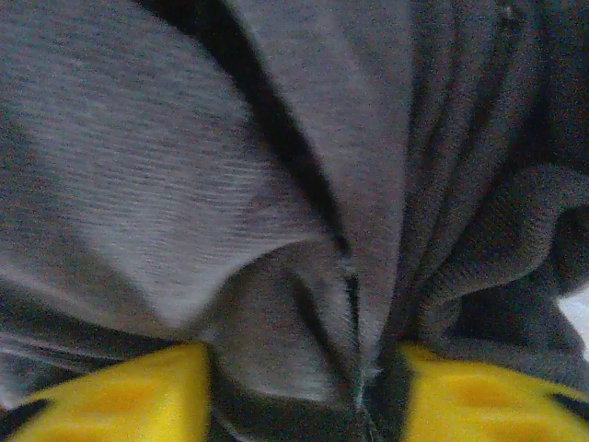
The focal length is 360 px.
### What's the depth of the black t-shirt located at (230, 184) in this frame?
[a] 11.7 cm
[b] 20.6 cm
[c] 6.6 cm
c

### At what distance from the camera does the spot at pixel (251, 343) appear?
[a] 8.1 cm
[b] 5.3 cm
a

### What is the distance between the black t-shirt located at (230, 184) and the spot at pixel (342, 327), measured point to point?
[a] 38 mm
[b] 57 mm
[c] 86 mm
a

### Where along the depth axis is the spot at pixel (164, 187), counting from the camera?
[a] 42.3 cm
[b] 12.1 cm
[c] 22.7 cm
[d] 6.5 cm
d

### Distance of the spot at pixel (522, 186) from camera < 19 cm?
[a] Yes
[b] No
a

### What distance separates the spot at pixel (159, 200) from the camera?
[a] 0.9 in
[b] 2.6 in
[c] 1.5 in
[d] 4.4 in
b

